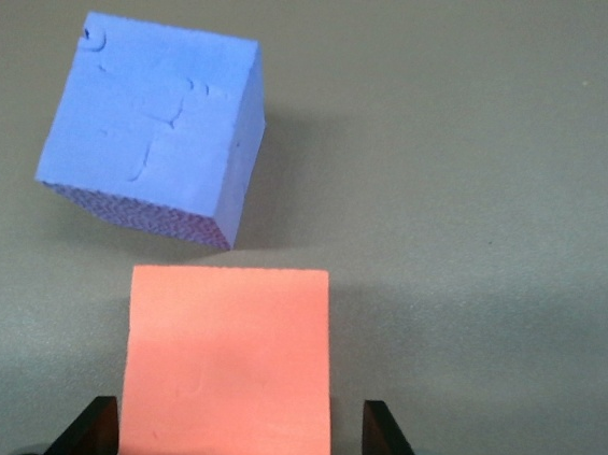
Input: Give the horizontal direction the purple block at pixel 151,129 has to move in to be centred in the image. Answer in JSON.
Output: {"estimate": "right"}
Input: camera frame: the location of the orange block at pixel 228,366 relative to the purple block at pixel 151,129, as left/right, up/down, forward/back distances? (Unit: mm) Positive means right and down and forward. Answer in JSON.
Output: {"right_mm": 26, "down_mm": 72, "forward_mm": -12}
